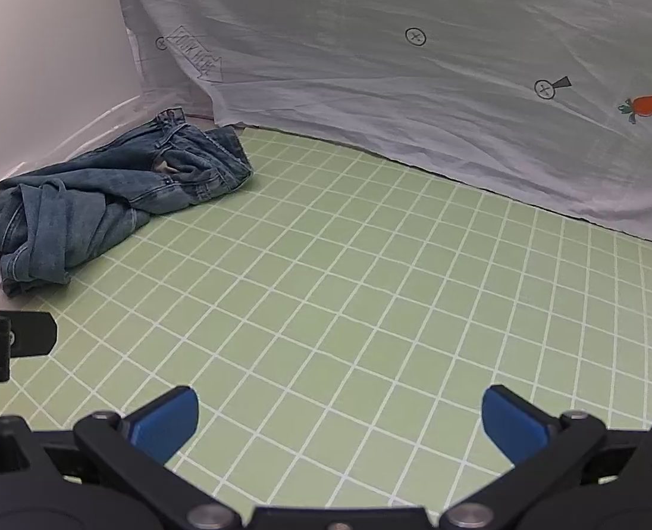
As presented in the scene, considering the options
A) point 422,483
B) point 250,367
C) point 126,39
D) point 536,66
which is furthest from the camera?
point 126,39

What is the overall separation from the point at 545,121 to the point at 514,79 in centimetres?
6.7

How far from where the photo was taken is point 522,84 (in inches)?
19.26

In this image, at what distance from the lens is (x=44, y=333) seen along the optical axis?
0.15 m

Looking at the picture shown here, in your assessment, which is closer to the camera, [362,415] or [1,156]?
[362,415]

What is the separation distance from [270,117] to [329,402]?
0.52 m

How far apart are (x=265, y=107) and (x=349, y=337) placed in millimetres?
476

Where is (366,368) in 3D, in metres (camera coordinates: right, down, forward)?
(0.033, 0.085, 0.357)

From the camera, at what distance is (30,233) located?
39.4cm

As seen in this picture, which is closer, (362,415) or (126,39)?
(362,415)

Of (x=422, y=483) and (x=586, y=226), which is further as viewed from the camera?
(x=586, y=226)

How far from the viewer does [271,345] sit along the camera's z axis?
379 millimetres

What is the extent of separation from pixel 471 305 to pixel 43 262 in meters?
0.44

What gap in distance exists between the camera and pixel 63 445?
0.241 ft

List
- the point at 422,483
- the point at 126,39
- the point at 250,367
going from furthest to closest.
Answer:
the point at 126,39 → the point at 250,367 → the point at 422,483

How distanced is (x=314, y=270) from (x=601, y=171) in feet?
1.29

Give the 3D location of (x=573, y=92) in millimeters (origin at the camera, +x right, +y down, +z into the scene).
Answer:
(300, -215, 455)

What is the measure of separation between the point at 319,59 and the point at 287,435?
20.98 inches

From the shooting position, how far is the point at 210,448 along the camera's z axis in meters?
0.31

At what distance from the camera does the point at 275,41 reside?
630 mm

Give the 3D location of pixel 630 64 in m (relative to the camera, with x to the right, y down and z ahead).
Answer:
(0.353, -0.240, 0.391)

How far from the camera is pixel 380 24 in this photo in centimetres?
53.7

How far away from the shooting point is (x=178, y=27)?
679mm
